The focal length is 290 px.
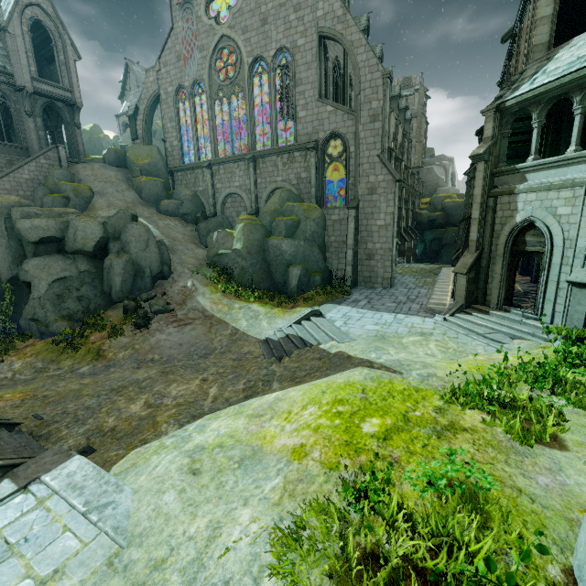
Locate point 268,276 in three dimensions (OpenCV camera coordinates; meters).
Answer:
(-1.75, -1.22, 21.11)

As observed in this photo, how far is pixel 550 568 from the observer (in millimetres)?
3062

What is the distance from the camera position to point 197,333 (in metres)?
16.2

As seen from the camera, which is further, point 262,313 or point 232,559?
point 262,313

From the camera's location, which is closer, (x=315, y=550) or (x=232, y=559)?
(x=315, y=550)

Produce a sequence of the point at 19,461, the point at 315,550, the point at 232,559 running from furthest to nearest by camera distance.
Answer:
the point at 19,461
the point at 232,559
the point at 315,550

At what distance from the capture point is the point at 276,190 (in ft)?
74.5

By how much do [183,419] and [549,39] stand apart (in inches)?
774

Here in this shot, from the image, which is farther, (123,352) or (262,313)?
(262,313)

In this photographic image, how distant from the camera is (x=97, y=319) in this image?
16875mm

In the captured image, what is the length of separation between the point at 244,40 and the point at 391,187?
664 inches

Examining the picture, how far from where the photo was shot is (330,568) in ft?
9.78

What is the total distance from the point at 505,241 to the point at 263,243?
14.4 m

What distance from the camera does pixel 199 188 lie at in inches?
1115

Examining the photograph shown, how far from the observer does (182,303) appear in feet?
59.5

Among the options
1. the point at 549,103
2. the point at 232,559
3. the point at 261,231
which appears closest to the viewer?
the point at 232,559

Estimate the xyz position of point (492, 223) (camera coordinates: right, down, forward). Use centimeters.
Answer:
(886, -308, 1304)

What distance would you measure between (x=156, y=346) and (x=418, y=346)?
41.1ft

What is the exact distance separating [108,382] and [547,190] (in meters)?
18.2

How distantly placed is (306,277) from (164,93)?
946 inches

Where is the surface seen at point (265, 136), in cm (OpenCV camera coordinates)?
(-400, -2309, 4334)

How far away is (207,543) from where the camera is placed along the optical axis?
4.02 meters

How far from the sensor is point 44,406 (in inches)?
383
